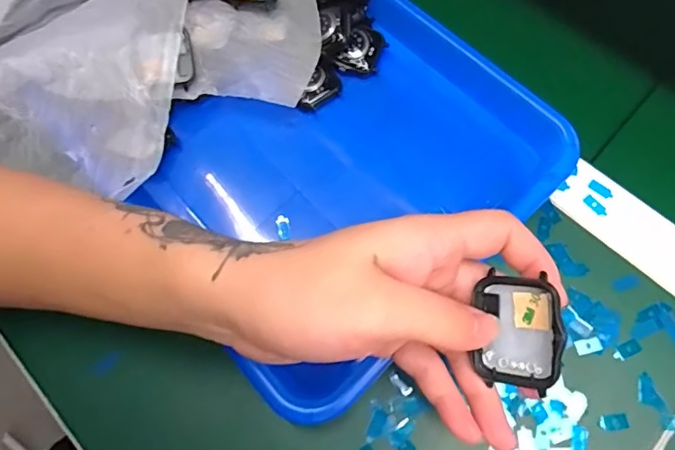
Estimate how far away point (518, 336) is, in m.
0.212
